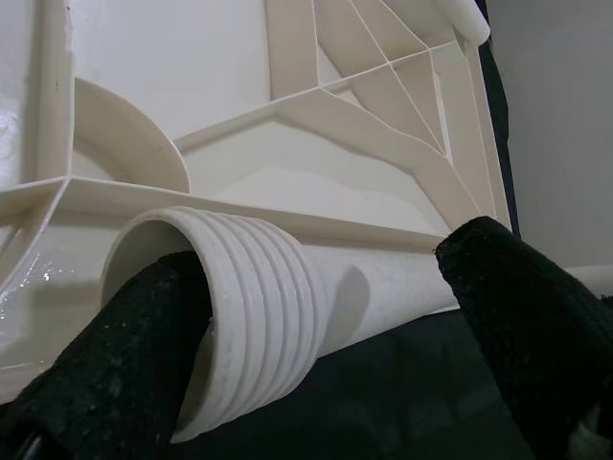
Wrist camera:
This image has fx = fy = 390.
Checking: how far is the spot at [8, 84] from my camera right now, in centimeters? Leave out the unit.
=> 11.0
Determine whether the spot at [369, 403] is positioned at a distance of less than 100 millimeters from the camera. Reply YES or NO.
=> NO
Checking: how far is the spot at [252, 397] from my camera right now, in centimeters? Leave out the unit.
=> 7.6
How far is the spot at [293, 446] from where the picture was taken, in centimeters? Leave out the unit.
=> 18.9
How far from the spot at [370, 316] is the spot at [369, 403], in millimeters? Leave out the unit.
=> 124
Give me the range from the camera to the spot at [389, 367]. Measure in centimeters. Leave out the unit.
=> 26.3
